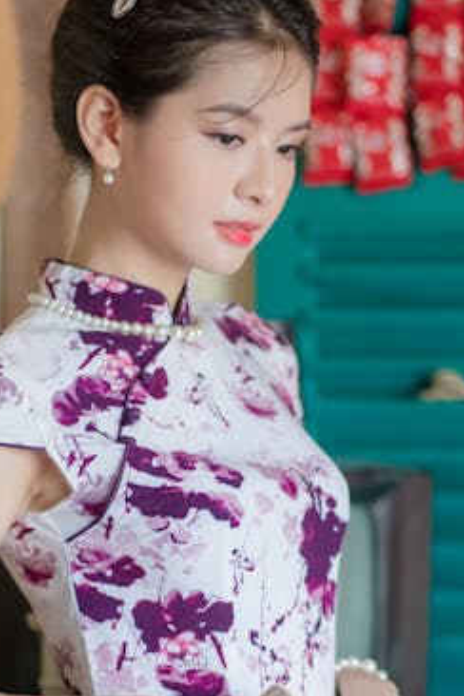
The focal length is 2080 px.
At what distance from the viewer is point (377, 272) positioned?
2993 millimetres

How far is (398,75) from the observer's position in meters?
2.96

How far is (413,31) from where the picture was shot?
9.71ft

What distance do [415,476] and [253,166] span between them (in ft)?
3.56

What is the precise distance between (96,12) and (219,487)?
39 cm

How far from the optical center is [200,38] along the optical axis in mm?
1583

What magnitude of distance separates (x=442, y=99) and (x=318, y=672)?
1462 mm

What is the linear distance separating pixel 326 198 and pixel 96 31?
1422 millimetres

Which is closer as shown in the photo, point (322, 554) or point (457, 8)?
point (322, 554)

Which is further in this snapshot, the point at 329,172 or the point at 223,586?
the point at 329,172

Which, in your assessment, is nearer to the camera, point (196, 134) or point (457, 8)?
point (196, 134)

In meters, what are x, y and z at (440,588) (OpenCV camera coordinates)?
(0.30, 0.34, 2.95)

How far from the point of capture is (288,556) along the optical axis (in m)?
1.58

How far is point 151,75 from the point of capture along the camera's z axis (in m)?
1.58

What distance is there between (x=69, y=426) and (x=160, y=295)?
15 cm

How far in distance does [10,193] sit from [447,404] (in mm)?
701

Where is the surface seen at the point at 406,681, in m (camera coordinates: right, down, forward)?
(0.22, 0.41, 2.55)

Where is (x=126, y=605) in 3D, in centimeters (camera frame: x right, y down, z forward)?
(-8, 19, 154)

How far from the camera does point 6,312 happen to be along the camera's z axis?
2.72 meters

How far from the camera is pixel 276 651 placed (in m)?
1.57

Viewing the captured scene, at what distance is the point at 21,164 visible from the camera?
8.81 ft
